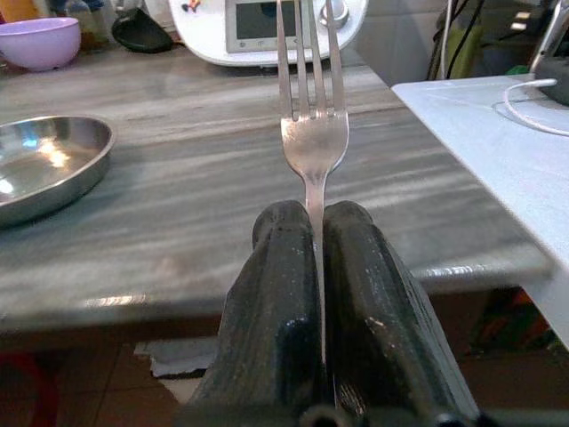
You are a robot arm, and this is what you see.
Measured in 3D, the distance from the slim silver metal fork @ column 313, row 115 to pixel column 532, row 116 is 13 inches.
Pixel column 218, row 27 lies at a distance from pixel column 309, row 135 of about 17 inches.
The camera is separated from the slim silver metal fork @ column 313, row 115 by 5 inches.
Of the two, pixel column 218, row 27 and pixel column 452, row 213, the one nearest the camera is pixel column 452, row 213.
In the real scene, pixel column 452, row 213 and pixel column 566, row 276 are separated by 3 inches, point to point.
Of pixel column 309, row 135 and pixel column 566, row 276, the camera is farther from pixel column 566, row 276.
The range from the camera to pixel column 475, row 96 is 16 inches.
